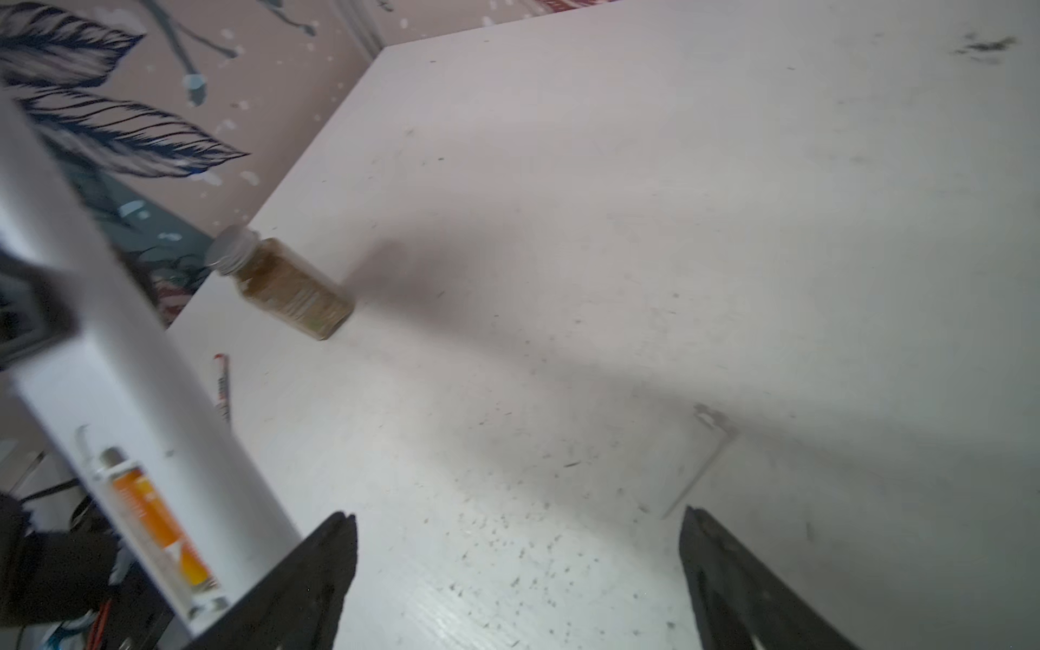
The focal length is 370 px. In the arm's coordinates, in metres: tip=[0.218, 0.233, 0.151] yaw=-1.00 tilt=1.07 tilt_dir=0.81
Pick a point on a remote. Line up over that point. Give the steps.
Remote: pixel (121, 361)
Going straight down, the gripper lands at: (612, 544)
Error right in the picture ≈ -0.098 m
Error up in the picture ≈ 0.039 m
Picture right, in the arm's axes = (cos(yaw), sin(yaw)) = (cos(-1.00), sin(-1.00)) = (0.540, -0.841)
Picture up, in the arm's axes = (-sin(yaw), cos(yaw)) = (0.841, 0.540)
Move = error right × picture right + error up × picture up = -0.098 × (0.540, -0.841) + 0.039 × (0.841, 0.540) = (-0.020, 0.103) m
Goal = tip + move = (0.218, 0.233) + (-0.020, 0.103) = (0.198, 0.336) m
Length of the move = √((-0.020)² + 0.103²) = 0.105 m
Lined up to begin with (within 0.02 m)? 0.105 ≥ 0.02, so no
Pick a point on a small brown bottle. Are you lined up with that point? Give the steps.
Small brown bottle: pixel (285, 290)
Going straight down, the gripper lands at: (612, 544)
Error right in the picture ≈ -0.248 m
Error up in the picture ≈ 0.185 m
Picture right, in the arm's axes = (cos(yaw), sin(yaw)) = (cos(-1.00), sin(-1.00)) = (0.540, -0.841)
Picture up, in the arm's axes = (-sin(yaw), cos(yaw)) = (0.841, 0.540)
Move = error right × picture right + error up × picture up = -0.248 × (0.540, -0.841) + 0.185 × (0.841, 0.540) = (0.022, 0.308) m
Goal = tip + move = (0.218, 0.233) + (0.022, 0.308) = (0.240, 0.541) m
Length of the move = √(0.022² + 0.308²) = 0.309 m
Lined up (within 0.02 m)? 0.309 ≥ 0.02, so no
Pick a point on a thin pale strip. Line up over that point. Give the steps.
Thin pale strip: pixel (703, 458)
Going straight down, the gripper lands at: (612, 544)
Error right in the picture ≈ 0.057 m
Error up in the picture ≈ 0.038 m
Picture right, in the arm's axes = (cos(yaw), sin(yaw)) = (cos(-1.00), sin(-1.00)) = (0.540, -0.841)
Picture up, in the arm's axes = (-sin(yaw), cos(yaw)) = (0.841, 0.540)
Move = error right × picture right + error up × picture up = 0.057 × (0.540, -0.841) + 0.038 × (0.841, 0.540) = (0.063, -0.027) m
Goal = tip + move = (0.218, 0.233) + (0.063, -0.027) = (0.281, 0.206) m
Length of the move = √(0.063² + (-0.027)²) = 0.069 m
Lined up to begin with (within 0.02 m)? 0.069 ≥ 0.02, so no
